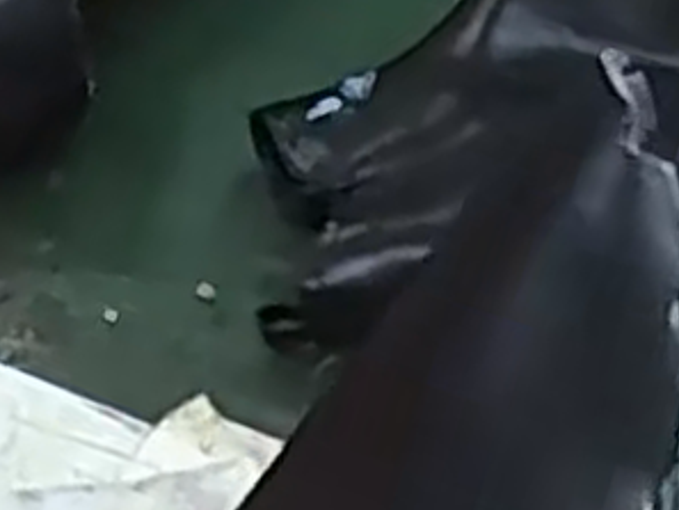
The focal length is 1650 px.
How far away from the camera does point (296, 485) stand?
0.834 feet

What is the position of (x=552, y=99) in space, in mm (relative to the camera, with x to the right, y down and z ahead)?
(82, -60, 636)

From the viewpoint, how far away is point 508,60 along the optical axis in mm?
646

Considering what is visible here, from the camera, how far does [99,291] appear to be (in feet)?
2.021

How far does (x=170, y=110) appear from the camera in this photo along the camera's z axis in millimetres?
668

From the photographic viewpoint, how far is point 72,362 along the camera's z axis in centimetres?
59.3

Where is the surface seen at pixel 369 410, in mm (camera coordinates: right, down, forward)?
(4, 23, 250)

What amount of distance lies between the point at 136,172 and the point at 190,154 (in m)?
0.023

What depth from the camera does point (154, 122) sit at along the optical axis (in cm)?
66.7

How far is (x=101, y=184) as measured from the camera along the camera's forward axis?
64.9cm

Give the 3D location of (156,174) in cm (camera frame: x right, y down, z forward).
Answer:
(-7.3, -3.2, 64.9)

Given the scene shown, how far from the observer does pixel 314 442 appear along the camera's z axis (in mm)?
256

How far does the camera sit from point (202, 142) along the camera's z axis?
0.657m
